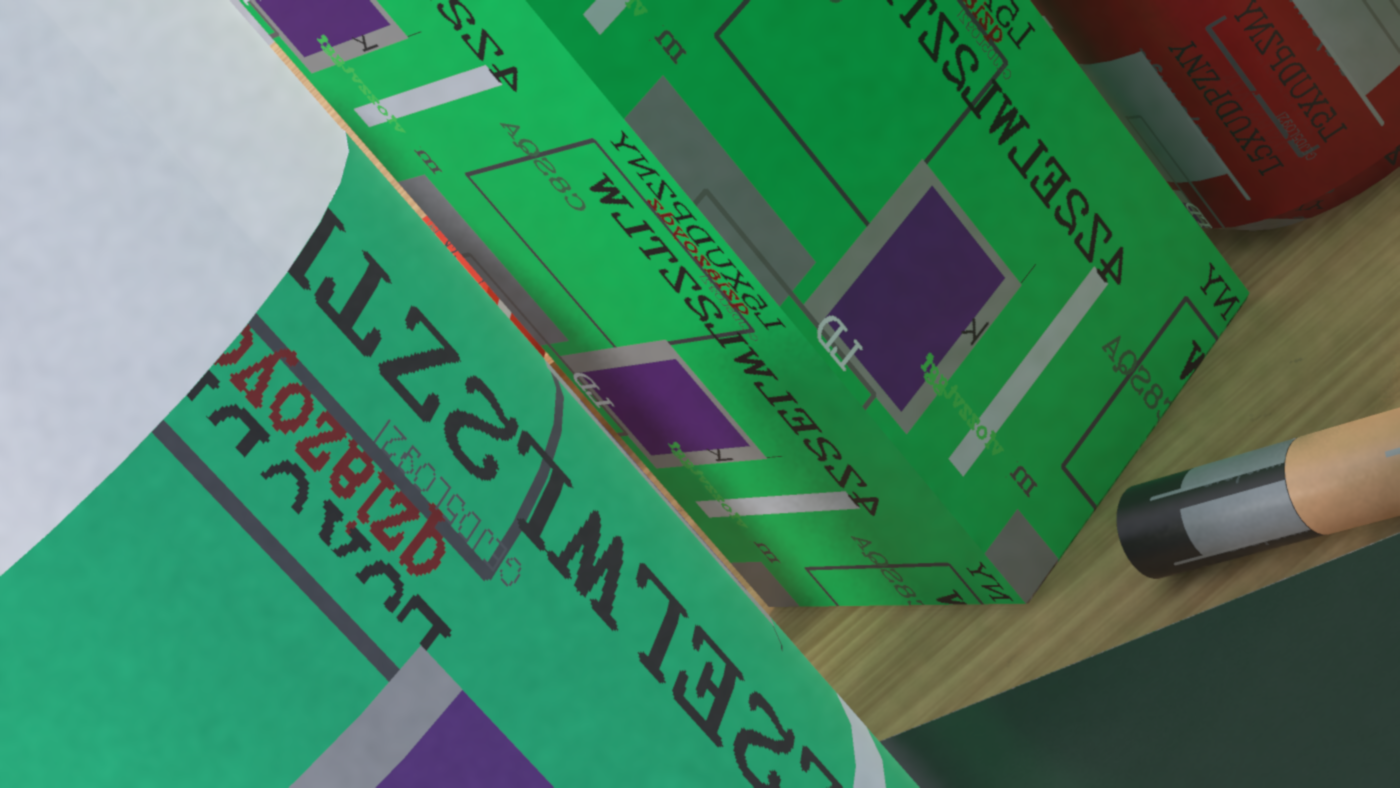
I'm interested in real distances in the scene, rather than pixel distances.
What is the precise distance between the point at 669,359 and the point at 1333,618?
0.13m

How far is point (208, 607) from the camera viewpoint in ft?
0.77

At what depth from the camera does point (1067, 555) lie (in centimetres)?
45.8

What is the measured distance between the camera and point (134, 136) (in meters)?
0.24

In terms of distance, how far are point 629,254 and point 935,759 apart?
0.297 ft

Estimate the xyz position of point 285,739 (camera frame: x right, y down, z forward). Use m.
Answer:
(-0.034, 0.028, 0.239)

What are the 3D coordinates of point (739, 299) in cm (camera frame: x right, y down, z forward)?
(0.6, -1.4, 43.7)

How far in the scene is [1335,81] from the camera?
472mm

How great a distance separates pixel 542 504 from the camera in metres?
0.26

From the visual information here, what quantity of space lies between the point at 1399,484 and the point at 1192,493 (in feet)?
0.11

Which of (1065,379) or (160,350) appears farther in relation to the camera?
(1065,379)

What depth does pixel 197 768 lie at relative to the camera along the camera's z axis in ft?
0.78

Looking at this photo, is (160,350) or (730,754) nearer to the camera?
(160,350)

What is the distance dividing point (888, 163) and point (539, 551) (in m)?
0.20

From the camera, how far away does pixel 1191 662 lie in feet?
1.30

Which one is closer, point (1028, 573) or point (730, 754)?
point (730, 754)

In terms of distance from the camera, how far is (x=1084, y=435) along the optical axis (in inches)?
18.19

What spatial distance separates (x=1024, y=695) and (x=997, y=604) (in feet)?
0.15

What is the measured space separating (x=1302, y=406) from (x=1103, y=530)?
36mm

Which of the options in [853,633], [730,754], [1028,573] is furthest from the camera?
[853,633]

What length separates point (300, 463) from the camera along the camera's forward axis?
9.45 inches

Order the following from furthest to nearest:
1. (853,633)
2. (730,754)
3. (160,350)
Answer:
(853,633)
(730,754)
(160,350)

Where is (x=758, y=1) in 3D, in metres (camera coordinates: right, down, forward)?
(0.009, -0.058, 0.433)
